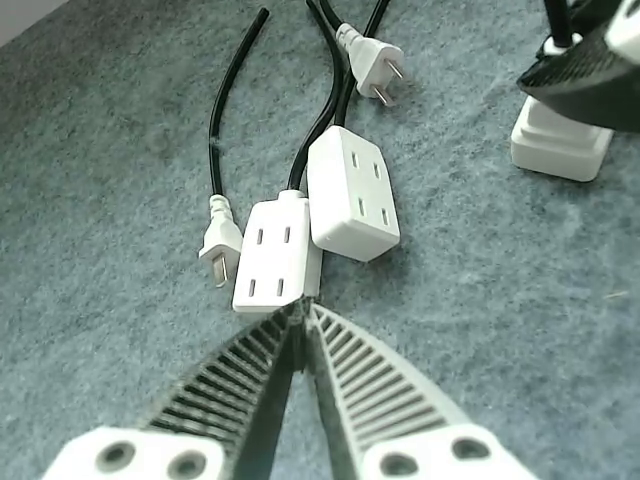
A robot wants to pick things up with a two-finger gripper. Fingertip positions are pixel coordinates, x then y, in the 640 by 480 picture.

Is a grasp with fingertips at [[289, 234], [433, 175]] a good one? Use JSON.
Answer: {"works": true}

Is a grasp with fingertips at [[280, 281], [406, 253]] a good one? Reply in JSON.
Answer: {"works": false, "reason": "blocked"}

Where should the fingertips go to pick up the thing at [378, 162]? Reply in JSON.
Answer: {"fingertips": [[300, 217], [421, 184]]}

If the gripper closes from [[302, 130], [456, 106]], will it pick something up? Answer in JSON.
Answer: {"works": false, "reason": "slips"}

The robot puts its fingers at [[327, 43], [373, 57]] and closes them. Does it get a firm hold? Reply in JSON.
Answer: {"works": false, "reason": "finger_hits_object"}

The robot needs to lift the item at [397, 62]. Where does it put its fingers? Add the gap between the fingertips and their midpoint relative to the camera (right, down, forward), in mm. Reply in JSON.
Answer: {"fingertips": [[332, 79], [423, 63]], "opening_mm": 44, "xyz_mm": [26, -78, 209]}

